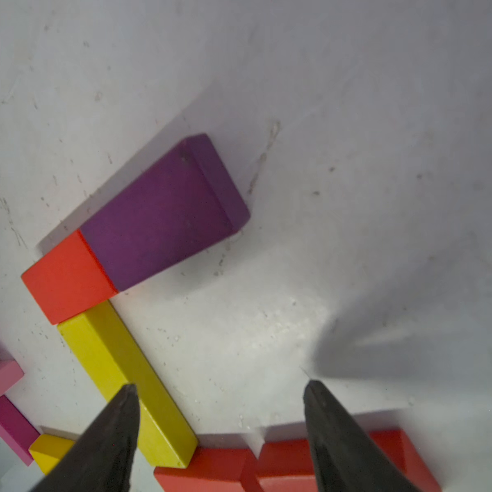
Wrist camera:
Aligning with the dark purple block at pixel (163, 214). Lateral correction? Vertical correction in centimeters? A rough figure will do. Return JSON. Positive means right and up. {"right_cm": -2, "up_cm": 6}
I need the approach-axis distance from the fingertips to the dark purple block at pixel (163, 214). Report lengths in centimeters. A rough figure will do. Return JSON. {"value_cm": 2}
